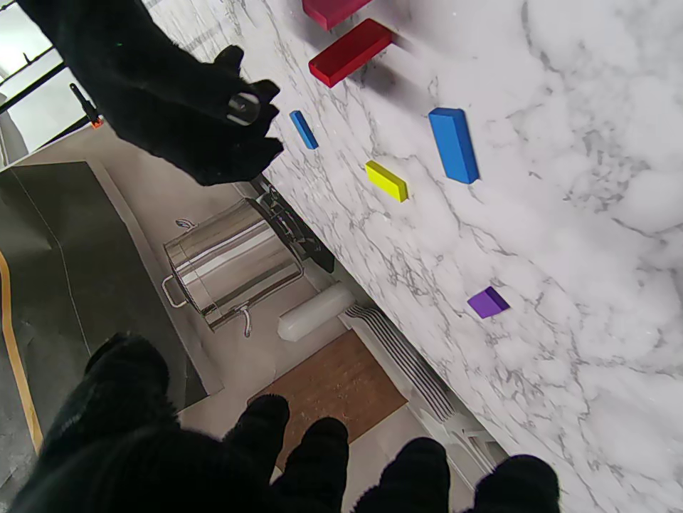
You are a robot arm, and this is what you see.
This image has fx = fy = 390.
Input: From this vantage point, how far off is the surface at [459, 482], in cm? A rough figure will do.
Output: Approx. 63 cm
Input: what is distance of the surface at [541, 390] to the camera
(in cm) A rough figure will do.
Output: Approx. 36 cm
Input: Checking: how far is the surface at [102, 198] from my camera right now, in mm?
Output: Approx. 960 mm
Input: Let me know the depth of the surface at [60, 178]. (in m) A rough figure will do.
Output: Approx. 0.96 m
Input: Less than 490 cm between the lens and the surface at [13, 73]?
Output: Yes
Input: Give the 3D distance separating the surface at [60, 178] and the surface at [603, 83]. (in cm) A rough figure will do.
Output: Approx. 118 cm
